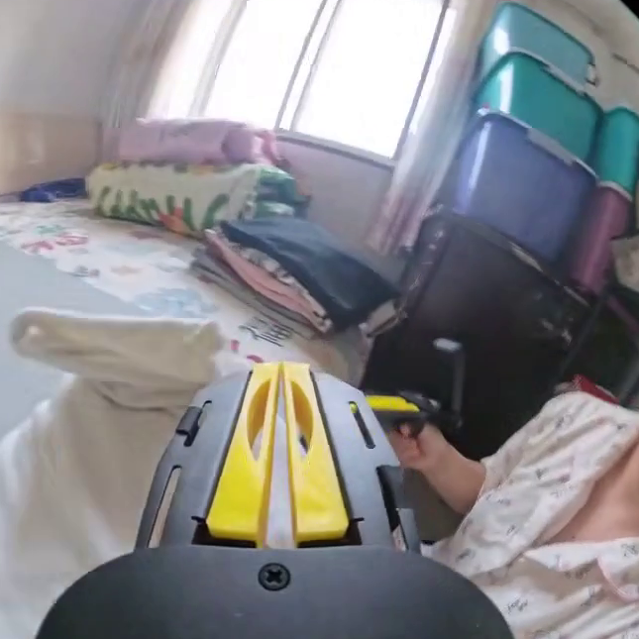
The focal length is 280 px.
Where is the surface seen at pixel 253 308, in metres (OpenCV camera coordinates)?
(-0.143, -0.025, 0.591)

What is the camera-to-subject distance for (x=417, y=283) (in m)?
0.86

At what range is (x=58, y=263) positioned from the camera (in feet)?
1.57

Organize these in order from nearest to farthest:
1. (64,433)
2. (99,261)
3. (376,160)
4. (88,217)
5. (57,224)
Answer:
(64,433)
(99,261)
(57,224)
(88,217)
(376,160)

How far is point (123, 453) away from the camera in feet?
0.58

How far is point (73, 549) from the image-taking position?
0.09 meters

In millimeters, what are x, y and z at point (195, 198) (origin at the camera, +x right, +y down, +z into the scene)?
(-455, -475, 948)

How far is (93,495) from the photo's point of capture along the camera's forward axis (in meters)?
0.13

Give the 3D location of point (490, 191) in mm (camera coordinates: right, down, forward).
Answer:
(544, -412, 751)

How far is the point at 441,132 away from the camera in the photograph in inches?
42.28

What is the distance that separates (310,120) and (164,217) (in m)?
1.24

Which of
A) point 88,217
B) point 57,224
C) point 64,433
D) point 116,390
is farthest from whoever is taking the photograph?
point 88,217

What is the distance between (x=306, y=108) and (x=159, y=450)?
81.85 inches

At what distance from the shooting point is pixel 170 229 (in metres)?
1.04

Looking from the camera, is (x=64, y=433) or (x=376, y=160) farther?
(x=376, y=160)

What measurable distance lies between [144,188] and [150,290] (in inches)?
32.46

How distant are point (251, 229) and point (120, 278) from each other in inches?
13.20

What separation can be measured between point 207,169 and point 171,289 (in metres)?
0.72

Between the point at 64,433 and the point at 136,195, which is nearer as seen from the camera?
the point at 64,433

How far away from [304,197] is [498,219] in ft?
3.13

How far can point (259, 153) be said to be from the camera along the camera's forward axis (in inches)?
42.53

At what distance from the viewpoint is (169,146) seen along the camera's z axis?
1.05 m
